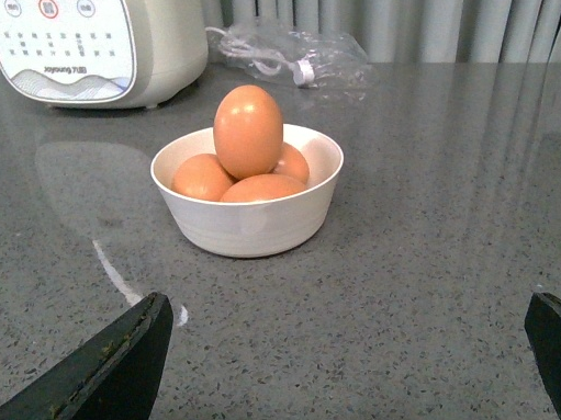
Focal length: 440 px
Measured from the camera, the farther of the spot at pixel (429,290) and the spot at pixel (266,79) is the spot at pixel (266,79).
The distance between the lens and the spot at pixel (103,288) is twenty-four centimetres.
From where the picture was taken, the spot at pixel (15,228) is about thirty centimetres away.
Comparing how far the spot at pixel (504,316) and the spot at pixel (136,240) are from the camera, the farther is the spot at pixel (136,240).
The z-distance from the camera to the spot at pixel (80,86) is forty-five centimetres.
A straight line from the spot at pixel (429,290) to the spot at pixel (80,86) would be forty centimetres long.
